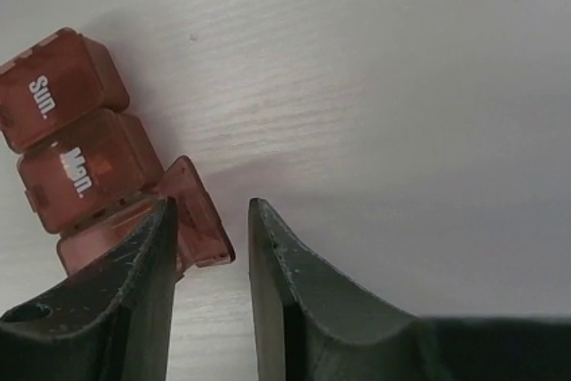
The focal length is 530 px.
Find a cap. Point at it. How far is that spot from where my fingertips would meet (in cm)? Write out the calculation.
Where the fingertips would meet: pixel (212, 213), depth ≈ 14.9 cm
Cap: pixel (66, 77), depth ≈ 16.4 cm
Ahead = object depth - fingertip depth = 16.4 - 14.9 = 1.5 cm
Right of the fingertips ≈ -4.6 cm
Down from the fingertips ≈ -4.0 cm
Distance = √(ahead² + right² + down²) = √(1.5² + (-4.6)² + (-4.0)²) = 6.3 cm
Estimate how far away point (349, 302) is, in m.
0.080
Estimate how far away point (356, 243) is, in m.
0.164
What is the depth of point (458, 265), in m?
0.156
